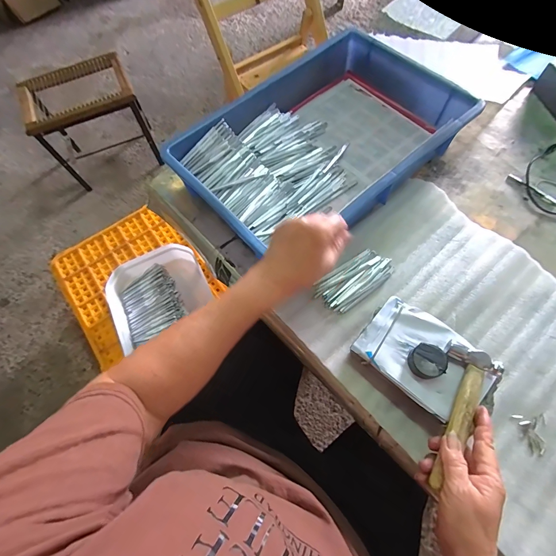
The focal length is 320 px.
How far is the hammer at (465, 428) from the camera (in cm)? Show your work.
Edge pixels: (489, 357), (428, 483)
Actual size across the line of sight ≈ 15.5 cm
Size in the image = √((489 - 428)² + (483 - 357)²) = 140 px
Distance = focal length × actual size / size in the image = 320 × 15.5 / 140 = 35.4 cm
